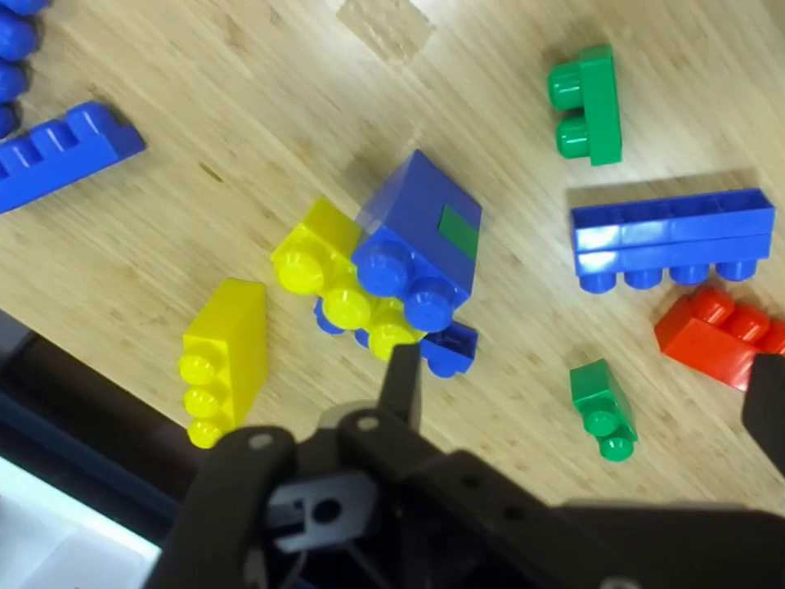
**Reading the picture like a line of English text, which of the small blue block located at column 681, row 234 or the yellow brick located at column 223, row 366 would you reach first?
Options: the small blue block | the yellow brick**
the yellow brick

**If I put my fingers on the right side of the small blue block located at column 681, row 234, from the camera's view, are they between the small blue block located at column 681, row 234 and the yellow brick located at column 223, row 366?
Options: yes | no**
no

